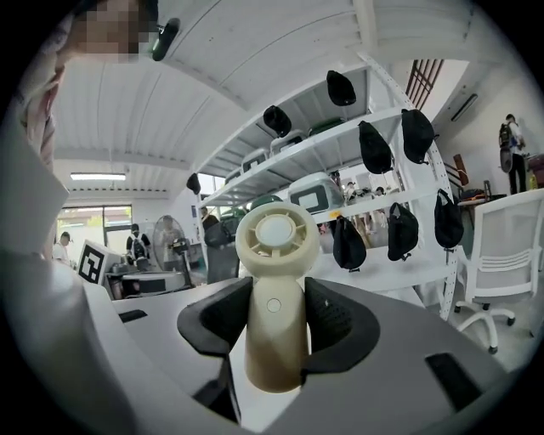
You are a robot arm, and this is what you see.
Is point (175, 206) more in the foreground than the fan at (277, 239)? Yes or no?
no
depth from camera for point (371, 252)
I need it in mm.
about 917 mm
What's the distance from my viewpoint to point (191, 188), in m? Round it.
about 1.26 m
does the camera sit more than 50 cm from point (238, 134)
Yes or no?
yes
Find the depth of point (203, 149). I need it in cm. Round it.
about 223 cm
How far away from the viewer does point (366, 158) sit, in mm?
about 480 mm
